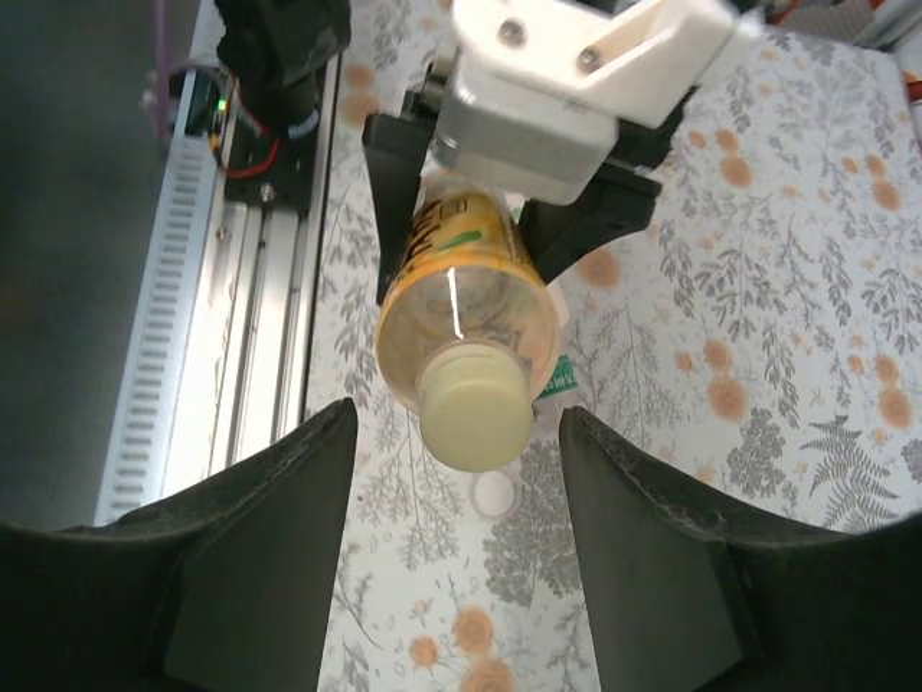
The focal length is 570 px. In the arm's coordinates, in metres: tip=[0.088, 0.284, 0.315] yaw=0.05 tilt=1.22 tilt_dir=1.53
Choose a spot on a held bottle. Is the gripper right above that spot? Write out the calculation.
Held bottle: at (497, 325)
Where the gripper would land: (457, 416)
Offset right in the picture ≈ 0.016 m
Offset up in the picture ≈ 0.031 m
Picture right, in the arm's axes = (cos(yaw), sin(yaw)) = (cos(0.05), sin(0.05)) = (0.999, 0.050)
Picture up, in the arm's axes = (-sin(yaw), cos(yaw)) = (-0.050, 0.999)
Move = offset right × picture right + offset up × picture up = 0.016 × (0.999, 0.050) + 0.031 × (-0.050, 0.999) = (0.014, 0.032) m
New position = tip + move = (0.088, 0.284) + (0.014, 0.032) = (0.102, 0.316) m
Distance to move = √(0.014² + 0.032²) = 0.035 m
Lined up (within 0.02 m)? 0.035 ≥ 0.02, so no
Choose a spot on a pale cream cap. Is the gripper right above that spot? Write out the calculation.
Pale cream cap: at (468, 415)
Where the gripper would land: (457, 416)
Offset right in the picture ≈ 0.002 m
Offset up in the picture ≈ -0.001 m
Picture right, in the arm's axes = (cos(yaw), sin(yaw)) = (cos(0.05), sin(0.05)) = (0.999, 0.050)
Picture up, in the arm's axes = (-sin(yaw), cos(yaw)) = (-0.050, 0.999)
Move = offset right × picture right + offset up × picture up = 0.002 × (0.999, 0.050) + (-0.001) × (-0.050, 0.999) = (0.002, -0.001) m
New position = tip + move = (0.088, 0.284) + (0.002, -0.001) = (0.090, 0.283) m
Distance to move = √(0.002² + (-0.001)²) = 0.002 m
Lined up (within 0.02 m)? 0.002 < 0.02, so yes
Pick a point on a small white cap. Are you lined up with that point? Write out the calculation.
Small white cap: at (493, 493)
Where the gripper would land: (457, 416)
Offset right in the picture ≈ 0.098 m
Offset up in the picture ≈ 0.007 m, after correcting for the viewing angle (in raw pixels, the point is below the landing spot)
Picture right, in the arm's axes = (cos(yaw), sin(yaw)) = (cos(0.05), sin(0.05)) = (0.999, 0.050)
Picture up, in the arm's axes = (-sin(yaw), cos(yaw)) = (-0.050, 0.999)
Move = offset right × picture right + offset up × picture up = 0.098 × (0.999, 0.050) + 0.007 × (-0.050, 0.999) = (0.098, 0.012) m
New position = tip + move = (0.088, 0.284) + (0.098, 0.012) = (0.186, 0.296) m
Distance to move = √(0.098² + 0.012²) = 0.099 m
Lined up (within 0.02 m)? 0.099 ≥ 0.02, so no
